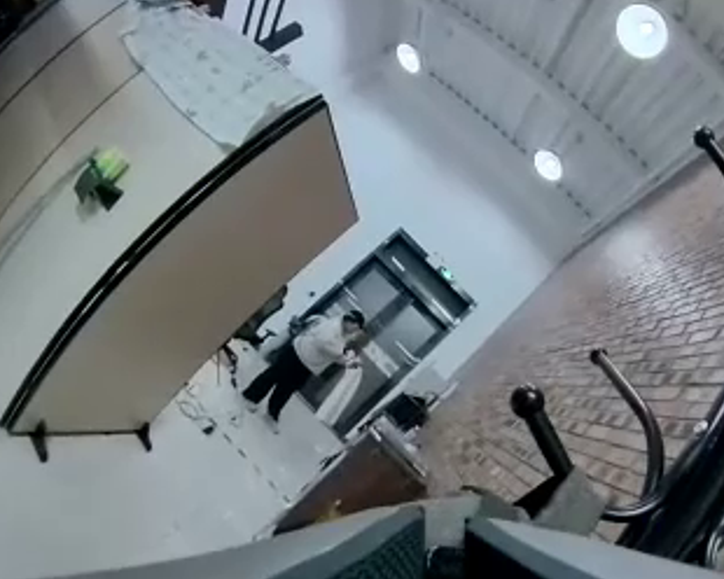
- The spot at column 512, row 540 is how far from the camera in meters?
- about 0.07 m
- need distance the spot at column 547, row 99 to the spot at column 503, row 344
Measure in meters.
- about 3.24 m
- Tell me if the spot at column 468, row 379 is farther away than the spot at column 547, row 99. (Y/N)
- N
